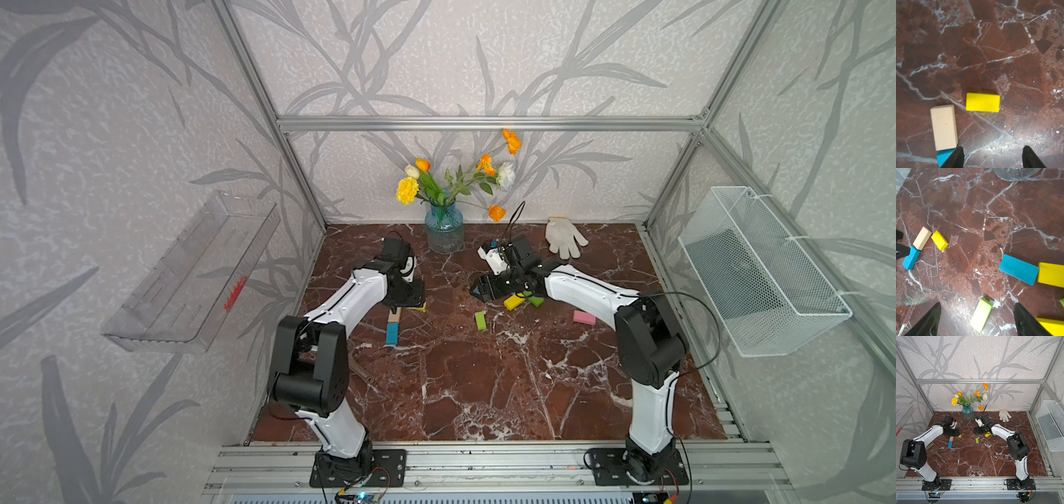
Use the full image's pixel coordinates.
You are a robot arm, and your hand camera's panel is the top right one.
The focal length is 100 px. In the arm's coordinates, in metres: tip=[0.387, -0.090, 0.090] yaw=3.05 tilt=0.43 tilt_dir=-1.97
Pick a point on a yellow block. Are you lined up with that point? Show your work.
Yellow block: pixel (982, 102)
Where the gripper would land: (986, 121)
Offset right in the picture ~ -0.007 m
Offset up in the picture ~ 0.032 m
Picture right, in the arm's axes = (cos(yaw), sin(yaw)) = (cos(3.05), sin(3.05)) = (-0.996, 0.091)
Picture up, in the arm's axes = (-sin(yaw), cos(yaw)) = (-0.091, -0.996)
Move = offset right * picture right + offset up * picture up = -0.007 * (-0.996, 0.091) + 0.032 * (-0.091, -0.996) = (0.004, -0.033) m
Goal = tip + move = (0.387, -0.090) + (0.004, -0.033) = (0.391, -0.123) m
Length of the move = sqrt(0.004**2 + (-0.033)**2) = 0.033 m
Lined up (within 0.02 m)? 0.033 >= 0.02, so no
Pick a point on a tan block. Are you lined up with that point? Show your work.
Tan block: pixel (943, 127)
Where the gripper would land: (986, 121)
Offset right in the picture ~ -0.063 m
Offset up in the picture ~ 0.000 m
Picture right, in the arm's axes = (cos(yaw), sin(yaw)) = (cos(3.05), sin(3.05)) = (-0.996, 0.091)
Picture up, in the arm's axes = (-sin(yaw), cos(yaw)) = (-0.091, -0.996)
Move = offset right * picture right + offset up * picture up = -0.063 * (-0.996, 0.091) + 0.000 * (-0.091, -0.996) = (0.063, -0.006) m
Goal = tip + move = (0.387, -0.090) + (0.063, -0.006) = (0.450, -0.096) m
Length of the move = sqrt(0.063**2 + (-0.006)**2) = 0.063 m
Lined up (within 0.02 m)? 0.063 >= 0.02, so no
